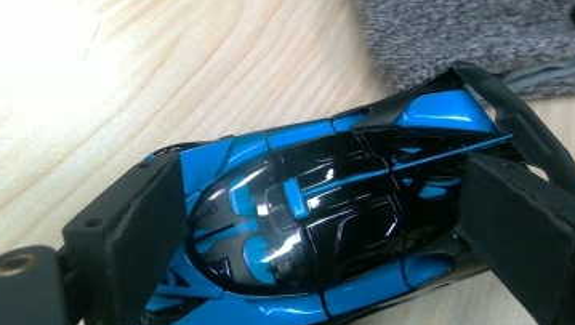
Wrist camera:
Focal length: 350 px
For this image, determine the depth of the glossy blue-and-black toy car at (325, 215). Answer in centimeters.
9.3 centimeters
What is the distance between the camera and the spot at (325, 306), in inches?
3.6 inches
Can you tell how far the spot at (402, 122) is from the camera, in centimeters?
11.8 centimeters
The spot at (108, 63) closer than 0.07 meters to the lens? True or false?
false
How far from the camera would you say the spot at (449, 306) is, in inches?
4.6 inches
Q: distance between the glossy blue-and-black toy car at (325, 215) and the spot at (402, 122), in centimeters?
4.7 centimeters
